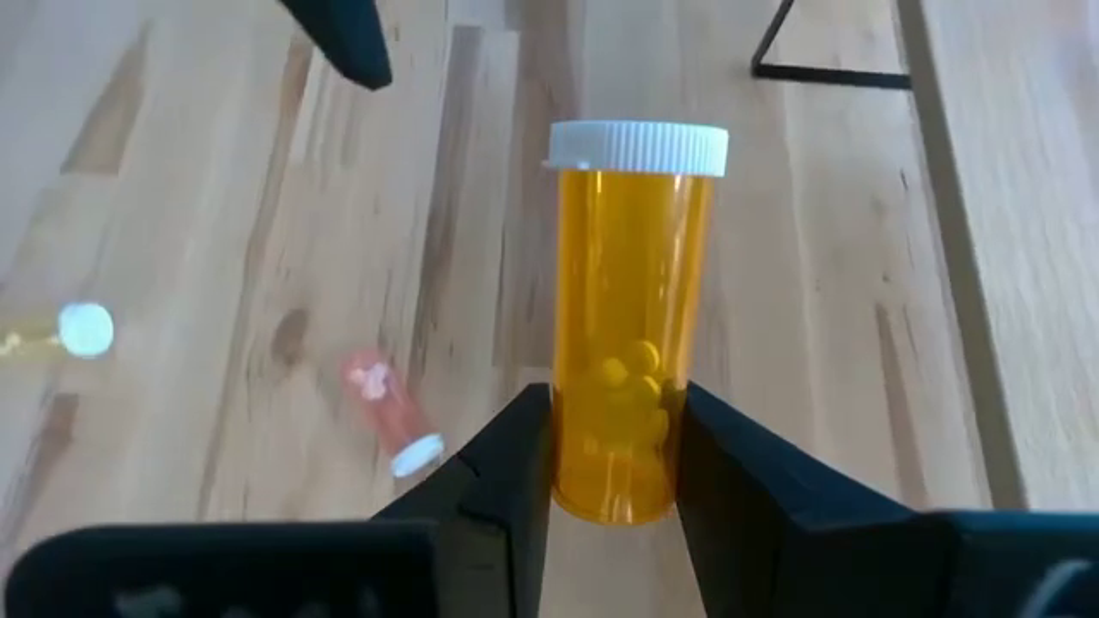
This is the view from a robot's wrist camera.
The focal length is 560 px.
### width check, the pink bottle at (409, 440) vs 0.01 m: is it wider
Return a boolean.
true

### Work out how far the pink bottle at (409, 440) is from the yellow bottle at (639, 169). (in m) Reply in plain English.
I get 0.237 m.

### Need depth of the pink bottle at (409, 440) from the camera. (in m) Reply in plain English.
0.284 m.

